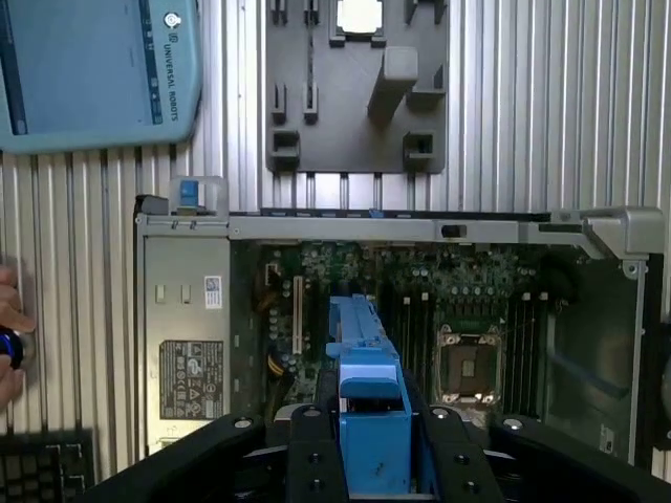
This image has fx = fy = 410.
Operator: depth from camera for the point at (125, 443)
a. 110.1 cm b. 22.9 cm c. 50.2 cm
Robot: c.
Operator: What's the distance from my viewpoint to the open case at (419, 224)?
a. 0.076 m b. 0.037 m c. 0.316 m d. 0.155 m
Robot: c.
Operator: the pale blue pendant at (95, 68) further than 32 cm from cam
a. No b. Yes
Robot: b.
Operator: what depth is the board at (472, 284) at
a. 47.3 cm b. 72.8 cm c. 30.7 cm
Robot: a.
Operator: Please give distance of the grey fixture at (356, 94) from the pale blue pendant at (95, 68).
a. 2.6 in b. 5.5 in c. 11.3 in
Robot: c.
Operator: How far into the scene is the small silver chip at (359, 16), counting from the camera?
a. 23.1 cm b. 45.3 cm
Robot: b.
